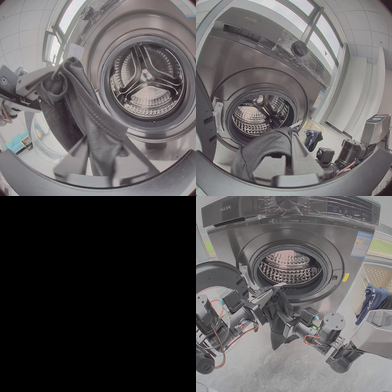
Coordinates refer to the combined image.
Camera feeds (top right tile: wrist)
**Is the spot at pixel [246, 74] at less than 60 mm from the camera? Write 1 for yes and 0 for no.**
0

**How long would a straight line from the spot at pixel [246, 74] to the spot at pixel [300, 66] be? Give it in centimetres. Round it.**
Roughly 18 cm

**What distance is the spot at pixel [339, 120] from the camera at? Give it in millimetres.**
Roughly 1901 mm

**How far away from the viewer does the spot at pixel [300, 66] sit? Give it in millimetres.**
Roughly 232 mm

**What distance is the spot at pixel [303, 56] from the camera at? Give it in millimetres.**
Roughly 224 mm

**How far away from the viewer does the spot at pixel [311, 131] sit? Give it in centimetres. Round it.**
Roughly 59 cm

